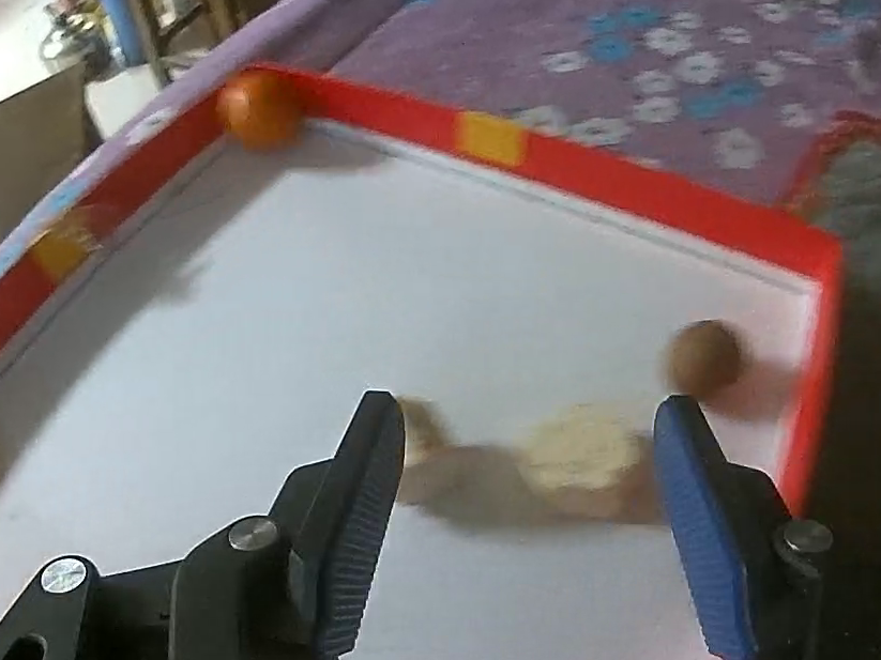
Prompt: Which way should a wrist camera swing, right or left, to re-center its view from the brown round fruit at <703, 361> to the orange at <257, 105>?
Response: Left.

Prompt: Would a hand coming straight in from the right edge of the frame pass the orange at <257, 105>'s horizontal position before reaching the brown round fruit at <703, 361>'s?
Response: No.

